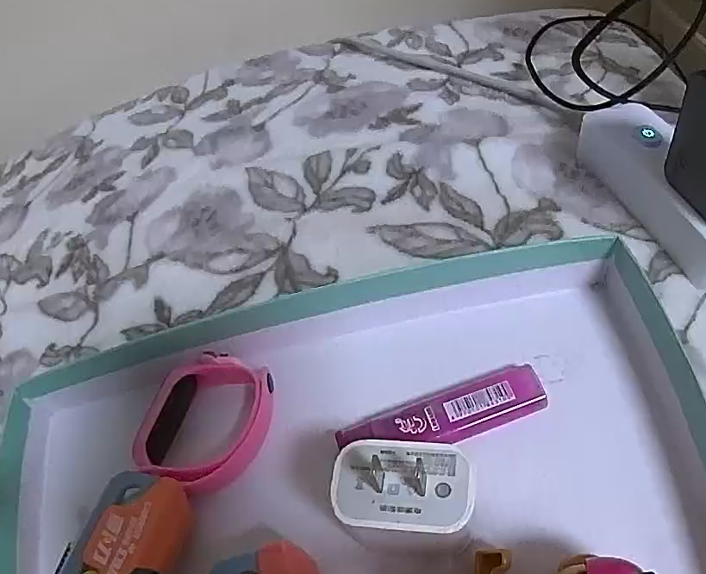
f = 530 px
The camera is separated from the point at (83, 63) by 42.8 centimeters.
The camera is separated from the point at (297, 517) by 18.6 centimeters.
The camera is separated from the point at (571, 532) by 16.2 centimeters.
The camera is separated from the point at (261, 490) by 19.5 centimeters.
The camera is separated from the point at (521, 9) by 44.9 centimeters.
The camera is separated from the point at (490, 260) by 21.3 centimeters.
